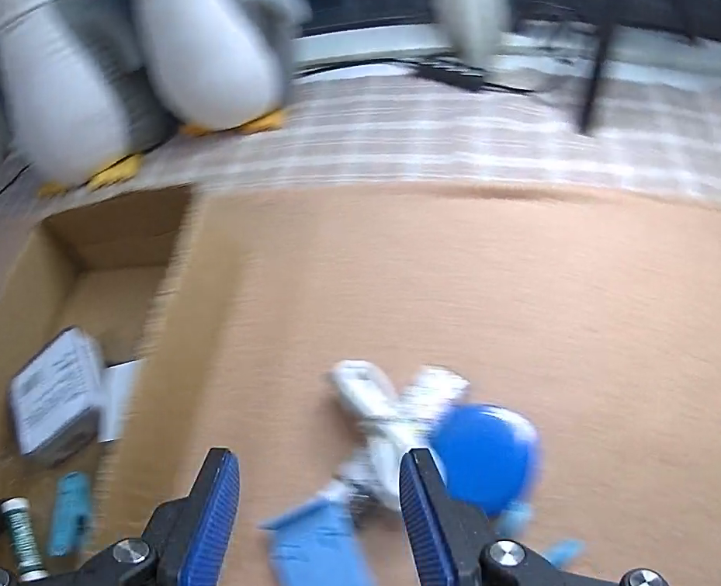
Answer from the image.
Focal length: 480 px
> The surface at (645, 320) is how far from the camera?
a. 35.6 cm
b. 21.4 cm
c. 12.9 cm
d. 7.8 cm
b
> Which is closer to where the photo was taken from, the surface at (138, 446) or the surface at (435, 39)?
a. the surface at (138, 446)
b. the surface at (435, 39)
a
> So how far away from us is the desk at (664, 358) in this picture?
a. 89.8 cm
b. 20.0 cm
c. 190.2 cm
d. 42.4 cm
b
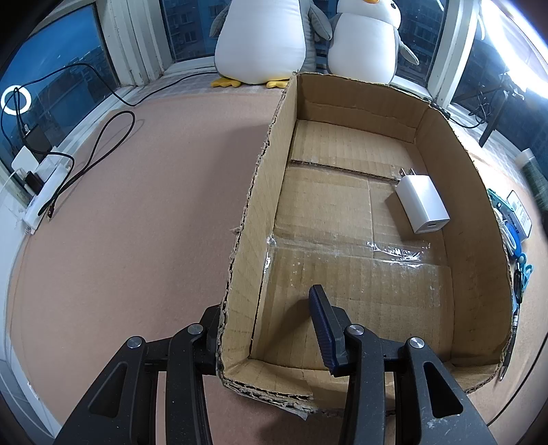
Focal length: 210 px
> The white charger at (423, 203) is how far from the camera?
a. 63.2 cm
b. 15.3 cm
c. 31.1 cm
b
> Which is closer to where the photo was taken from, the surface at (303, 182) or the surface at (269, 92)?
a. the surface at (269, 92)
b. the surface at (303, 182)
b
> So how far away from us is the surface at (259, 257) in this picture?
a. 6.2 cm
b. 13.2 cm
b
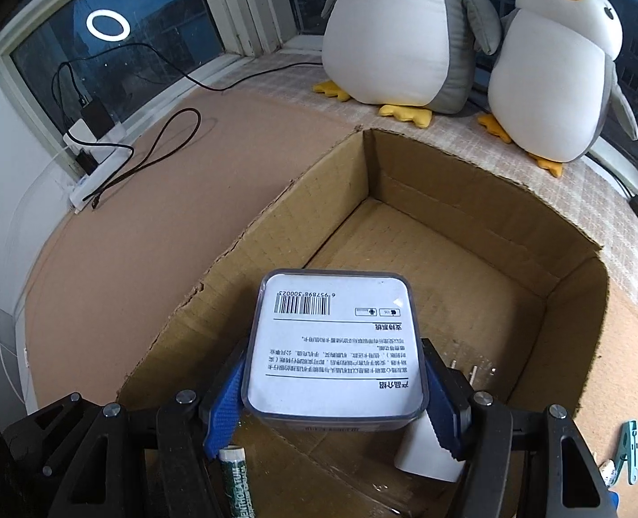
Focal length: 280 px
> The surface at (316, 474) is how far from the camera?
a. 25.7 cm
b. 11.7 cm
b
> Which is closer to where the photo was taken from, the open cardboard box at (443, 247) or the white packaged box at (336, 340)?
a. the white packaged box
b. the open cardboard box
a
> So how far away from us is the surface at (500, 85) in this picture?
a. 7.7 cm
b. 16.7 cm
b
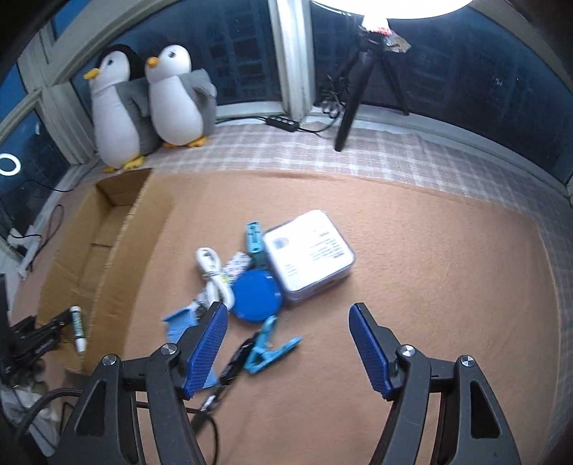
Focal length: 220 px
> The white case at (311, 250) is how far from the camera?
a. 19.0 cm
b. 8.6 cm
c. 5.8 cm
d. 12.8 cm
a
> Which is closer to where the photo was taken from, the blue disc at (255, 295) or the surface at (265, 65)?
a. the surface at (265, 65)
b. the blue disc at (255, 295)
b
> So how far away from us is the teal clip at (255, 240) in this picture?
a. 12.8 cm
b. 7.7 cm
c. 4.7 cm
d. 21.1 cm
d
